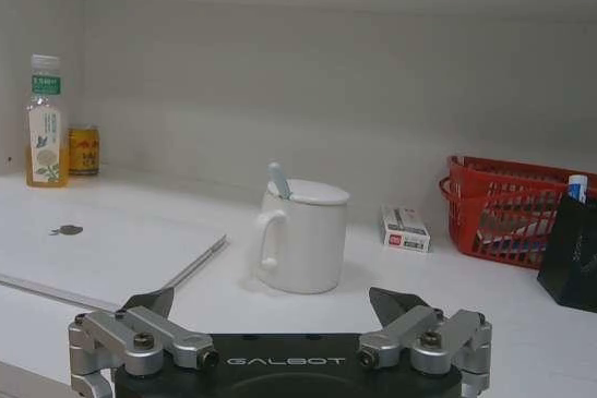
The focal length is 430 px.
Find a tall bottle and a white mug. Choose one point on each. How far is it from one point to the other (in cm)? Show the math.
Tall bottle: at (46, 118), depth ~ 65.5 cm
White mug: at (296, 251), depth ~ 40.5 cm
Difference across the image ~ 39.6 cm
Depth difference = 65.5 - 40.5 = 25.0 cm
Straight-line distance = sqrt(difference across the image**2 + depth difference**2) = sqrt(39.6**2 + 25.0**2) = 46.8 cm
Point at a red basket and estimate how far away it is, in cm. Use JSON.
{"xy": [504, 202], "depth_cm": 52.7}
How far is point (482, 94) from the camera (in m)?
0.67
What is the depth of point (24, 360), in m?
0.28
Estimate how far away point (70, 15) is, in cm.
81.8
